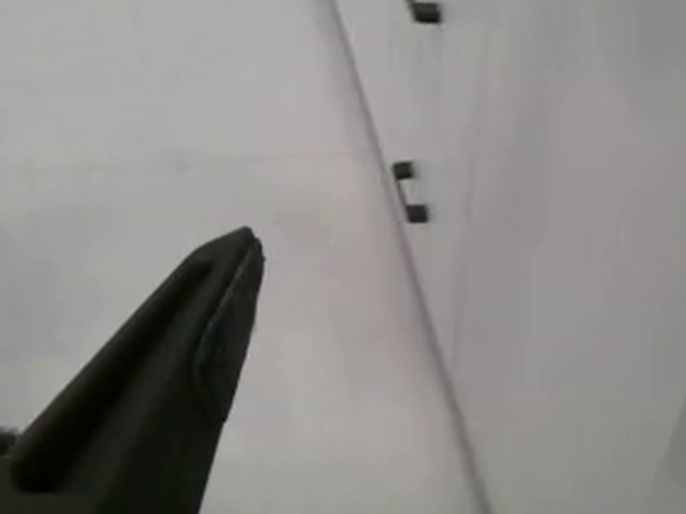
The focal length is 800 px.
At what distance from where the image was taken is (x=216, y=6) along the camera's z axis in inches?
64.25

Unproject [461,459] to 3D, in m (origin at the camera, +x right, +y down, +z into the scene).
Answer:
(0.125, 0.215, 0.824)

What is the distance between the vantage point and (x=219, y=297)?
11.1cm

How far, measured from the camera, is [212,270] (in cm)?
11.6

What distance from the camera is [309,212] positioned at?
1.135 m

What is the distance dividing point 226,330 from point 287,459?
0.769 meters

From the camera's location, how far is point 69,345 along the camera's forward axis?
0.949m

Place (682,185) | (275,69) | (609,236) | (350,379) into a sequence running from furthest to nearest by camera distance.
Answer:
(275,69) > (350,379) > (609,236) > (682,185)

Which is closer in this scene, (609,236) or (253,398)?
(609,236)

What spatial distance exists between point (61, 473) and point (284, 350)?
0.884 meters

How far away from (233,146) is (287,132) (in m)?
0.085

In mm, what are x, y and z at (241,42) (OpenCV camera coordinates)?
(-177, -388, 1503)

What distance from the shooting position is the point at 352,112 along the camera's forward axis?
131.6 cm

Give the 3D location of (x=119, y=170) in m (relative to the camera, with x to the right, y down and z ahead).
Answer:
(-0.311, -0.122, 1.221)

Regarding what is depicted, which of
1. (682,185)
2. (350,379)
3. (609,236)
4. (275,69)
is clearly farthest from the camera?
(275,69)

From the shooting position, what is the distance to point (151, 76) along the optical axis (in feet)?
4.702

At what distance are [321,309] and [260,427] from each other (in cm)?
17.7

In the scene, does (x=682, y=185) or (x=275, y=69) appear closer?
(x=682, y=185)

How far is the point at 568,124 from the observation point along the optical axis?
423mm

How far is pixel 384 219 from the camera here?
43.87 inches

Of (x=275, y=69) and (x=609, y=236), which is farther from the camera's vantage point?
(x=275, y=69)

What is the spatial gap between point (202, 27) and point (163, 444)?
61.22 inches

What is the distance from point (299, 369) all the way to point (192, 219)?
298 mm
